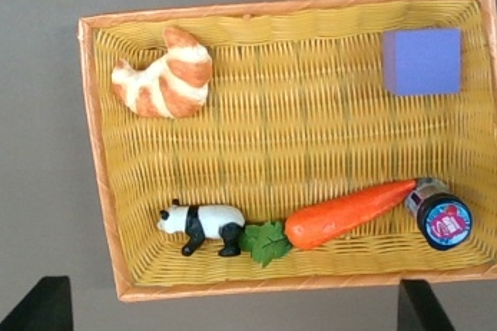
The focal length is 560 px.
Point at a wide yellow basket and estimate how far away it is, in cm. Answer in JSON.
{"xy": [298, 128], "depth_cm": 59.0}
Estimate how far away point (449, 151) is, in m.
0.585
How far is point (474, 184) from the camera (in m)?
0.564
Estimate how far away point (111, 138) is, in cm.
55.5
